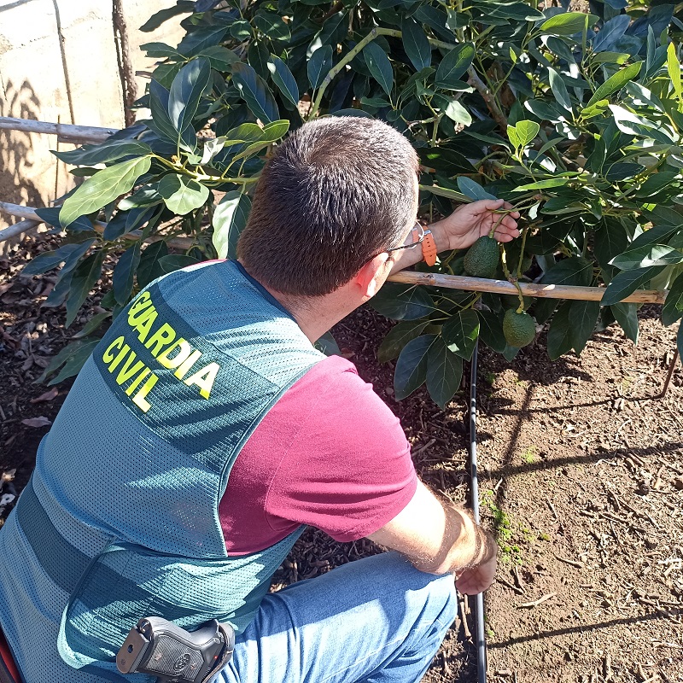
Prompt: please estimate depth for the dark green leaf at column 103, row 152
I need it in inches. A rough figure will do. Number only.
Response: 89

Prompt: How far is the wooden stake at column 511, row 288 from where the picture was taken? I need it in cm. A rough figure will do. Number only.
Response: 248

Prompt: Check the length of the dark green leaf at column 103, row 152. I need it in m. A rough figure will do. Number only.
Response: 0.19

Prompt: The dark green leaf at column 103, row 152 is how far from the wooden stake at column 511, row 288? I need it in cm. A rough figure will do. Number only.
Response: 93

